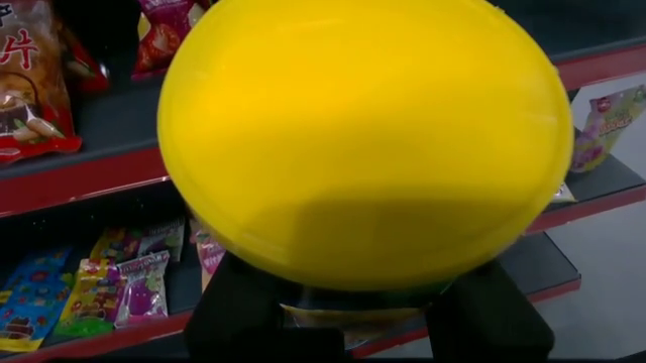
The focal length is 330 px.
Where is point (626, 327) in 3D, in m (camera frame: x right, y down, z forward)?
(1.032, 0.474, 1.123)

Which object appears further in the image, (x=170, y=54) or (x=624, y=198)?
(x=624, y=198)

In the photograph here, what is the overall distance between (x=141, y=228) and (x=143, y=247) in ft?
0.232

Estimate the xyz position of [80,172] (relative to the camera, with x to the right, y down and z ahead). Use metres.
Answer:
(-0.273, -0.017, 0.363)

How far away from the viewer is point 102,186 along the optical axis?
370 mm

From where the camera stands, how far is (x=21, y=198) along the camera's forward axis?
0.364 metres

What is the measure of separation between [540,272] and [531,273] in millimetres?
31

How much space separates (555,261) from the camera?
1.127m

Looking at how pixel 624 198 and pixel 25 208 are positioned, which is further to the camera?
pixel 624 198

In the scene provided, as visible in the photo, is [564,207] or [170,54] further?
[564,207]

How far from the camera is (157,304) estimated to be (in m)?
0.659

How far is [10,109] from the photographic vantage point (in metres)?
0.363

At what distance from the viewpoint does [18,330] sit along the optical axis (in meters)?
0.708

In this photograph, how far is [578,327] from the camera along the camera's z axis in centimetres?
112.2

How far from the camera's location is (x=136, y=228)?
815 millimetres

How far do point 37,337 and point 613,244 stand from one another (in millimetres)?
1866

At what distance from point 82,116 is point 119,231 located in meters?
0.474

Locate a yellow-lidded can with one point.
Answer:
(364, 141)
